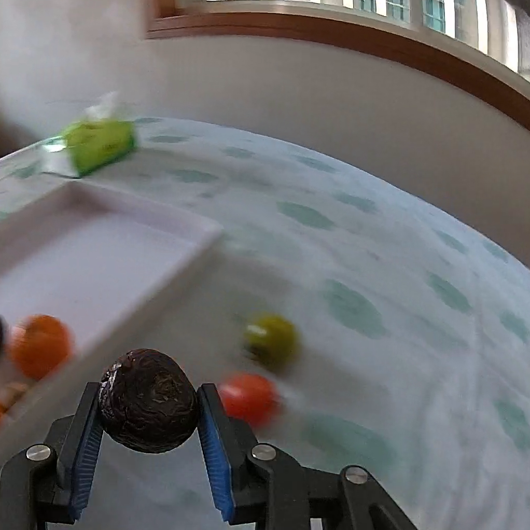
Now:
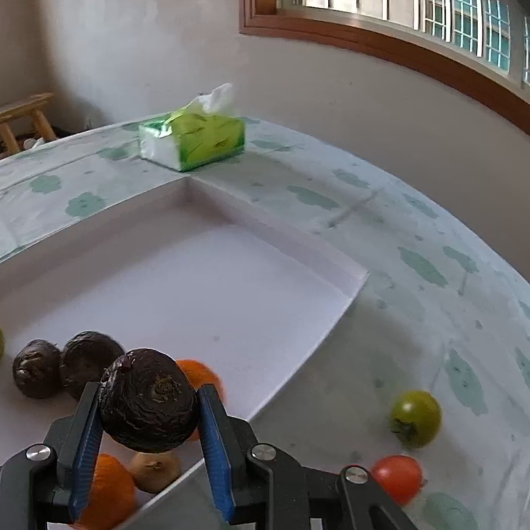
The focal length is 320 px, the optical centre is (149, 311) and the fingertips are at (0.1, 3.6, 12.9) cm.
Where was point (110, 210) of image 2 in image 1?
[7, 220]
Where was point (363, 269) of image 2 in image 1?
[218, 223]
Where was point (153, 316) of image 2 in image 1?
[37, 294]
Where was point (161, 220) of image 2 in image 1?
[52, 220]
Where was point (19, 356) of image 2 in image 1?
out of view
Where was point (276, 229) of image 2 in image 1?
[143, 209]
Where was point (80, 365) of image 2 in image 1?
out of view
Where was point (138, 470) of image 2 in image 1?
[5, 399]
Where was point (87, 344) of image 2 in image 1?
out of view
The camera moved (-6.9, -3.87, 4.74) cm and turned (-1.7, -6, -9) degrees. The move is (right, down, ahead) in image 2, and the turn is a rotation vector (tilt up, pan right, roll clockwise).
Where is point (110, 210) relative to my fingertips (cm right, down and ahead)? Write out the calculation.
In image 1: (7, 220)
Lens distortion: too large to triangulate
Depth ~ 28.0 cm
Right of the camera ~ -3.6 cm
Down from the camera ~ -9.2 cm
Offset = (right, down, depth) - fingertips = (-3.6, -9.2, 28.0) - (0.1, 3.6, 12.9) = (-3.7, -12.8, 15.1) cm
Is that point where the fingertips would close? no
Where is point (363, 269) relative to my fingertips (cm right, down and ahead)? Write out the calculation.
In image 1: (218, 223)
Lens distortion: too large to triangulate
Depth ~ 20.4 cm
Right of the camera ~ 16.4 cm
Down from the camera ~ -3.2 cm
Offset = (right, down, depth) - fingertips = (16.4, -3.2, 20.4) - (0.1, 3.6, 12.9) = (16.3, -6.8, 7.5) cm
Is that point where the fingertips would close? no
